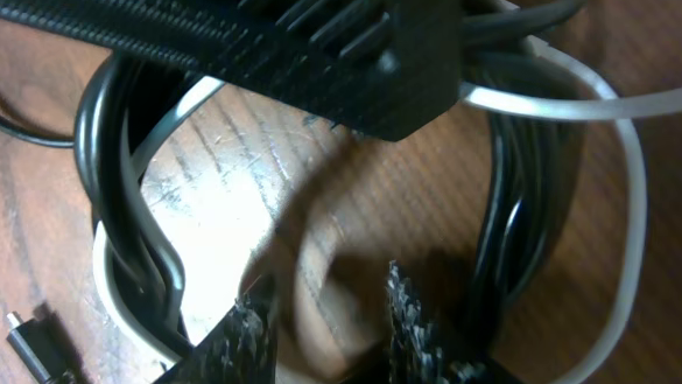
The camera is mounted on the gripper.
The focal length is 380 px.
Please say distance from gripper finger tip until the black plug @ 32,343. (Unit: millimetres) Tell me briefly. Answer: My estimate: 114mm.
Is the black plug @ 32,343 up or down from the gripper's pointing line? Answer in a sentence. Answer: Move the gripper down.
